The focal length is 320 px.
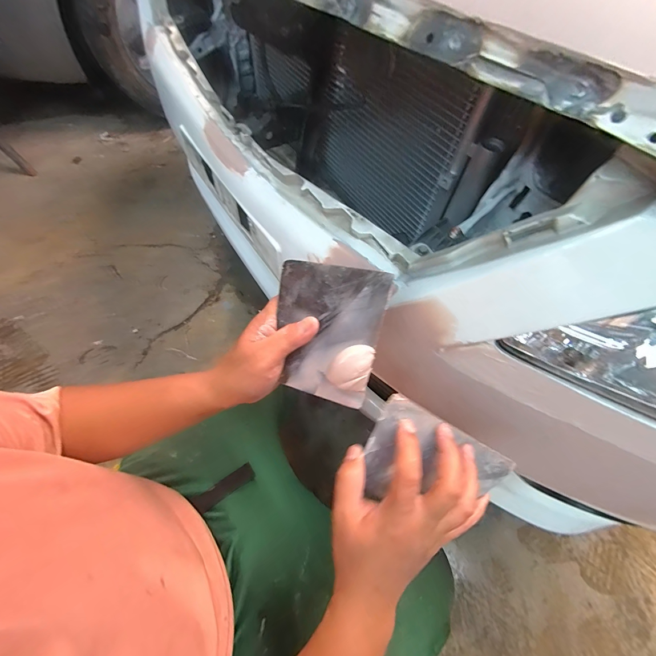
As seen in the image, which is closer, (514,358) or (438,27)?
(438,27)

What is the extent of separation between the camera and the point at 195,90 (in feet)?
1.903

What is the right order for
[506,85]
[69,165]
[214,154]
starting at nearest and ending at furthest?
[506,85]
[214,154]
[69,165]

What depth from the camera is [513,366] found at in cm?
32.7

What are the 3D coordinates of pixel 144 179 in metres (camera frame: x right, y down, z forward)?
(-0.820, -0.659, 1.425)

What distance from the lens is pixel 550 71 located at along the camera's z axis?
20.2cm

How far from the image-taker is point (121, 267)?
118.0 cm

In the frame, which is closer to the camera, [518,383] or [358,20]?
[358,20]

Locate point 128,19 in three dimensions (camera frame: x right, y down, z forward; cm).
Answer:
(-78.2, -120.6, 125.2)

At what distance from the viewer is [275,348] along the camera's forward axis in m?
0.288

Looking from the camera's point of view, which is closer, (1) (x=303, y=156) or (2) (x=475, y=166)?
(2) (x=475, y=166)

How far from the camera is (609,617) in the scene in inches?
29.87

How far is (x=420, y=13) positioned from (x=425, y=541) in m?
0.409

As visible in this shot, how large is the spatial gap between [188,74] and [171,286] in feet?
2.304

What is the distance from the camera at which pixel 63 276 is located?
1.125 m

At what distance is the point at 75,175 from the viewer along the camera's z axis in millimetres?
1414

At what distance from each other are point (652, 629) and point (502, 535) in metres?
0.362

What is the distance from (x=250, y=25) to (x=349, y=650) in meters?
0.743

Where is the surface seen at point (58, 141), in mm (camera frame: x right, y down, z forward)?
(-1284, -890, 1524)

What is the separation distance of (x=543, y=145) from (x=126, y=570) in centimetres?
59.8

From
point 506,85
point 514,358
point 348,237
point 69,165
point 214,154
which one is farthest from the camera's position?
point 69,165

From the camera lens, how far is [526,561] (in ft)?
2.633

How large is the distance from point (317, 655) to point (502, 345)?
33.6cm
